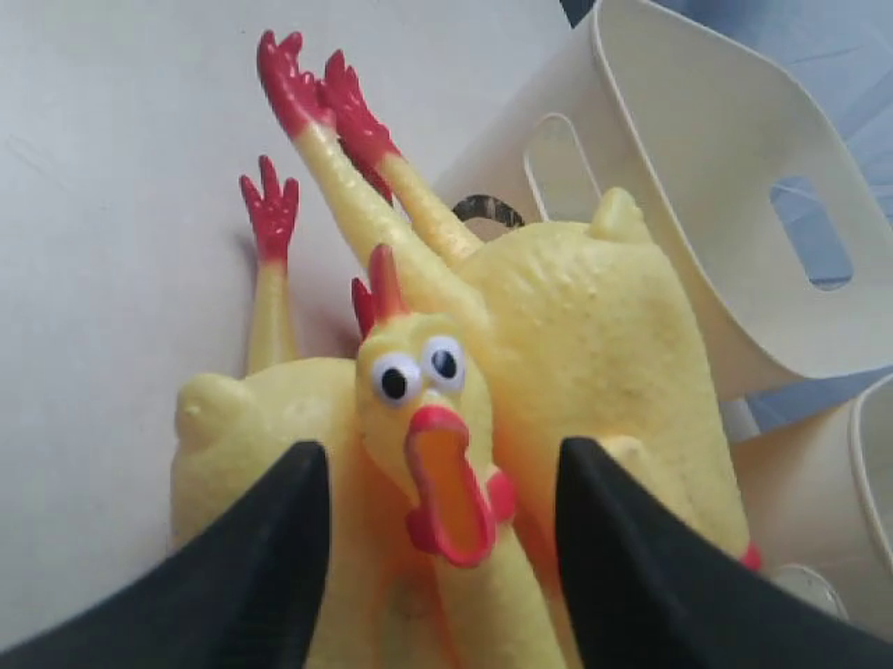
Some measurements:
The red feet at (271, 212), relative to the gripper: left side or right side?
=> Left, that's it.
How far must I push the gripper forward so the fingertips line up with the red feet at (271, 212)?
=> About 0.177 m, forward only.
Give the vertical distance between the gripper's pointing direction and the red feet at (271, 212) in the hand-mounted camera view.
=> You need 0.009 m up.
